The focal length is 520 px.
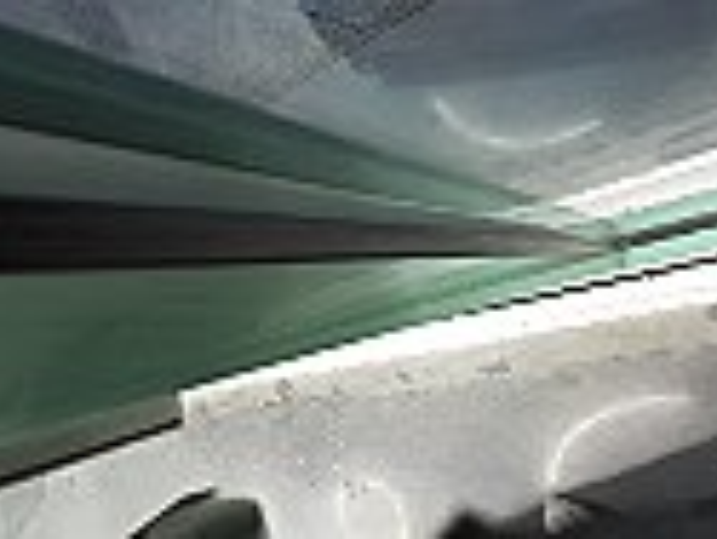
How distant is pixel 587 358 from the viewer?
0.954 m

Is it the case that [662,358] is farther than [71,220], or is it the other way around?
[662,358]

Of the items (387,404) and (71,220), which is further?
(387,404)

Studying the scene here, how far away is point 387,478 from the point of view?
1.175m

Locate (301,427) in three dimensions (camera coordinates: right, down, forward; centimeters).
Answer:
(-14.5, 39.6, 129.2)

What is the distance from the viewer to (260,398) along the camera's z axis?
1.357 m

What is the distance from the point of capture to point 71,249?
12.4 centimetres

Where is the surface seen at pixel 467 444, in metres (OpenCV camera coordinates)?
(0.220, 0.357, 1.076)

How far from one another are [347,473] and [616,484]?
0.569 m

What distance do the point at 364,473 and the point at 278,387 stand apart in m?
0.301

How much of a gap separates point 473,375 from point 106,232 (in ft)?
3.273

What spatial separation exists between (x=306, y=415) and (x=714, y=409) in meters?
0.818

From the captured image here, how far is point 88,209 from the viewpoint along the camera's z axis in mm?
133

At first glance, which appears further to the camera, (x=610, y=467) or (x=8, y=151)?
(x=610, y=467)

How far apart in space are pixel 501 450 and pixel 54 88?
41.65 inches

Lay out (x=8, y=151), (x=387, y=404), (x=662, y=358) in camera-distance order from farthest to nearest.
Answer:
(x=387, y=404), (x=662, y=358), (x=8, y=151)

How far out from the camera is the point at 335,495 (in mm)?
1252

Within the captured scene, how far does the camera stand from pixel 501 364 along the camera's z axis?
1030 mm

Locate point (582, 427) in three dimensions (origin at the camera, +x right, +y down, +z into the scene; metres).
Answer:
(0.400, 0.285, 0.965)

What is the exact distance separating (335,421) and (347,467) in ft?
0.362

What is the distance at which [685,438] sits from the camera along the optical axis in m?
0.888

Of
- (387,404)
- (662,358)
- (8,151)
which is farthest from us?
(387,404)

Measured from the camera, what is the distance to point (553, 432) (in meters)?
0.991
